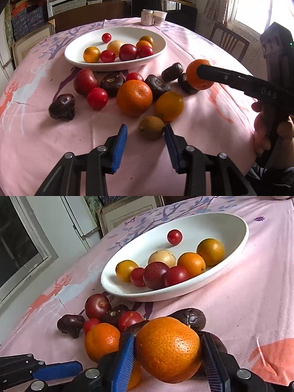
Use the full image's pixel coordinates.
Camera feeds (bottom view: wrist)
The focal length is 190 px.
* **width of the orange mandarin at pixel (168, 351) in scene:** 4 cm
